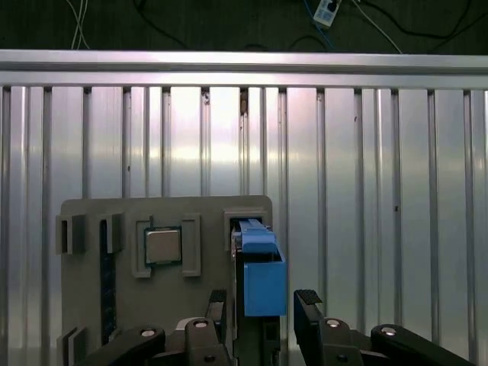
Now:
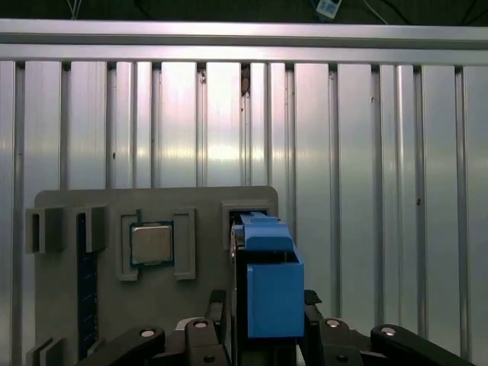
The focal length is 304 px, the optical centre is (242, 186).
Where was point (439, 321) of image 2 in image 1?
[413, 312]
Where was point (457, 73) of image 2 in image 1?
[429, 95]
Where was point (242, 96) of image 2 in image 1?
[241, 116]
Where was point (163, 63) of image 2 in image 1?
[172, 88]
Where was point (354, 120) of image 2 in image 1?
[339, 137]
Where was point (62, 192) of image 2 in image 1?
[84, 200]
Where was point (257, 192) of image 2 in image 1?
[254, 201]
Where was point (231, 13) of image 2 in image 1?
[231, 21]
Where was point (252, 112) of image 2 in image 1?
[250, 130]
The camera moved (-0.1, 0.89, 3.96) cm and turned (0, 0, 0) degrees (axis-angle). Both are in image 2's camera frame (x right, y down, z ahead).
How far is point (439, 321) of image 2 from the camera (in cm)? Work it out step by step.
Match in image 1: (413, 312)
Lens distortion: small
Corrected for the turn = (413, 312) rotated by (0, 0, 0) degrees = (413, 312)
Shift in x = 413 − 439 = -26 px
Pixels from centre = 413 − 242 = 171 px
Depth = (focal length × move right − pixels from centre × move ahead) ÷ shift = (304 × (-0.1) − 171 × 3.96) ÷ (-26) = (-30.4 − 677.16) ÷ (-26) = -707.56 ÷ (-26) = 27.2 cm
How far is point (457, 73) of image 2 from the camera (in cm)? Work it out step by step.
Match in image 1: (429, 95)
Lens distortion: small
Corrected for the turn = (429, 95) rotated by (0, 0, 0) degrees = (429, 95)
Shift in x = 429 − 457 = -28 px
Pixels from centre = 429 − 242 = 187 px
Depth = (focal length × move right − pixels from centre × move ahead) ÷ shift = (304 × (-0.1) − 187 × 3.96) ÷ (-28) = (-30.4 − 740.52) ÷ (-28) = -770.92 ÷ (-28) = 27.5 cm
